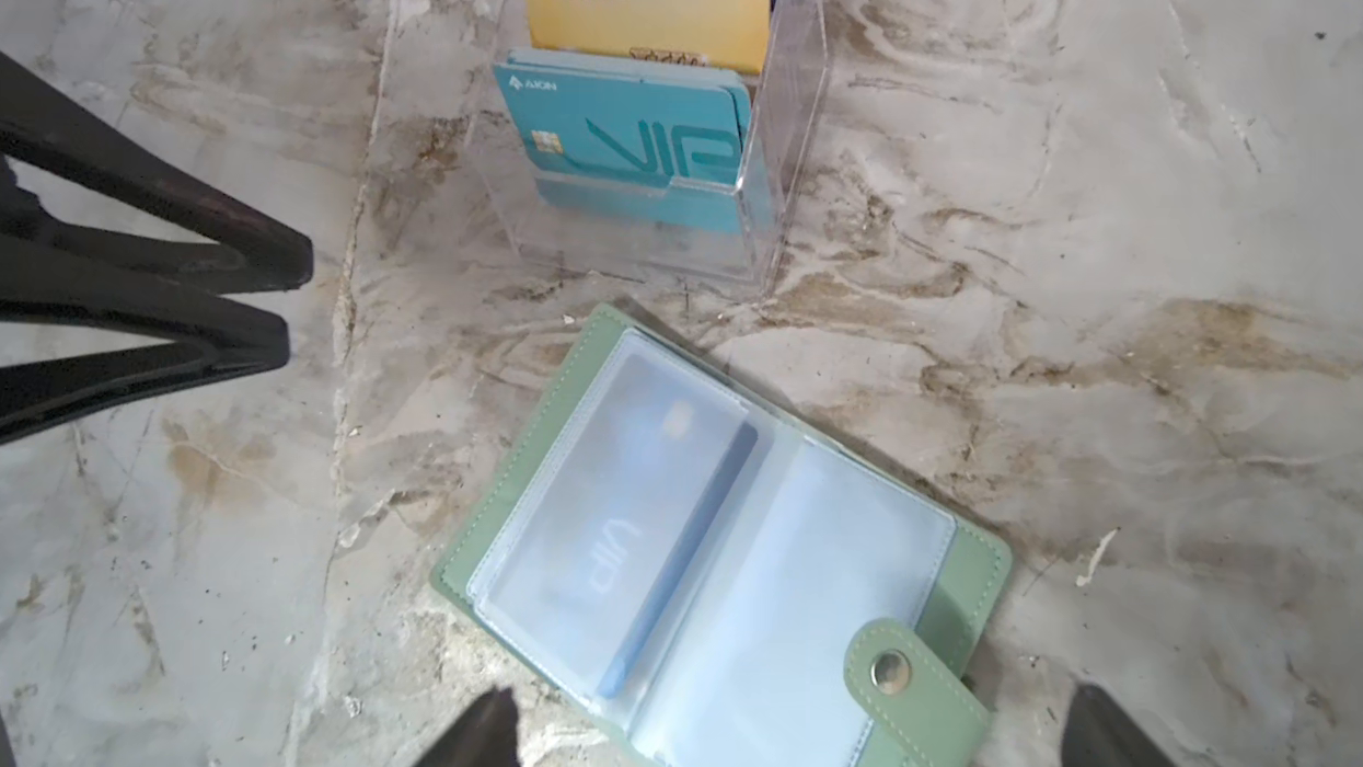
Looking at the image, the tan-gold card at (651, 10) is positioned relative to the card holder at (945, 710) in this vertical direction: up.
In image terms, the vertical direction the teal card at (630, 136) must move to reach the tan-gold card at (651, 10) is up.
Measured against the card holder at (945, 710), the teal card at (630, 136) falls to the left in the image.
